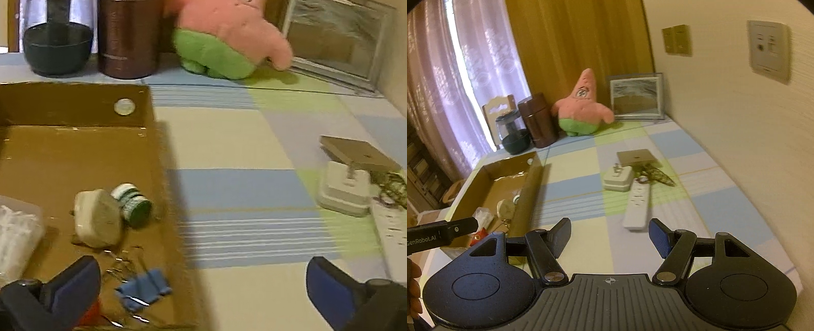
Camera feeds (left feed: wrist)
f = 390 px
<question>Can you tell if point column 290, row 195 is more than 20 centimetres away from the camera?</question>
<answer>yes</answer>
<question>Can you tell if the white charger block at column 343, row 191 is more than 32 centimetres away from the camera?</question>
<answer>yes</answer>
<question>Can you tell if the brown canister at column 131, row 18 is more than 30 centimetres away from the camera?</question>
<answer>yes</answer>
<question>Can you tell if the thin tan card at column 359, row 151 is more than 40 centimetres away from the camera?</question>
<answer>yes</answer>
